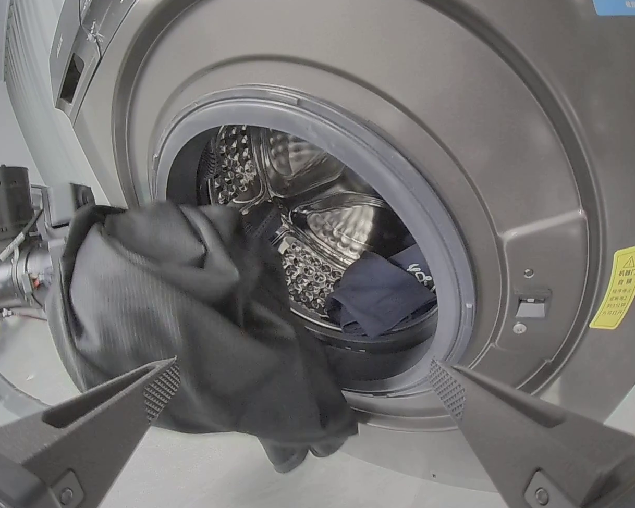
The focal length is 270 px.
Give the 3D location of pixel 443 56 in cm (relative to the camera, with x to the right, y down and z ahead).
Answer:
(5.2, -7.8, 8.7)

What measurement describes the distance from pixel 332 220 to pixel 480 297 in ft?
1.469

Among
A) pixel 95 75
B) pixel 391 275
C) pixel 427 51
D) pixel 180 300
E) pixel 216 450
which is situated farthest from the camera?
pixel 216 450

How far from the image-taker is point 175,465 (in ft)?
1.757

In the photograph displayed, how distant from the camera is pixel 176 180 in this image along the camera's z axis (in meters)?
0.241

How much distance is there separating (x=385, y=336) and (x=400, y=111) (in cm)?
26.8

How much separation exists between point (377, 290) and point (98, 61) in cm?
42.3

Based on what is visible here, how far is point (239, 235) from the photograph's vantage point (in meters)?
0.187

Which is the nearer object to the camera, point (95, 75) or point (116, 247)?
point (116, 247)

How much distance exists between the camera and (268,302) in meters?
0.182

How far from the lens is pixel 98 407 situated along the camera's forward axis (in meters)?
0.053

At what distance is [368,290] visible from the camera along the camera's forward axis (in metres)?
0.384

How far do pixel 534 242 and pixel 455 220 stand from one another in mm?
42

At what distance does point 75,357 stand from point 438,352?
226 millimetres

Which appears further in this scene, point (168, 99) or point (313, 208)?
point (313, 208)

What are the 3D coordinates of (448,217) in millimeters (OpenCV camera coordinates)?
(65, -17, 128)

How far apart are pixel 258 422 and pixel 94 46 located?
341 mm

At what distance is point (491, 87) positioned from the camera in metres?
0.085

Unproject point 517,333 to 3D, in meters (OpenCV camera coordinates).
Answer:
(0.125, 0.052, 0.147)

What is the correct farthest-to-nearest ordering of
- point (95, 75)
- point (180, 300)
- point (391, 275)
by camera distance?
point (391, 275)
point (95, 75)
point (180, 300)

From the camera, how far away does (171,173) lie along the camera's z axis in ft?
0.730

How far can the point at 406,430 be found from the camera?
281 mm

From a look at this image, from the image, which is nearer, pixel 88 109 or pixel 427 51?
pixel 427 51
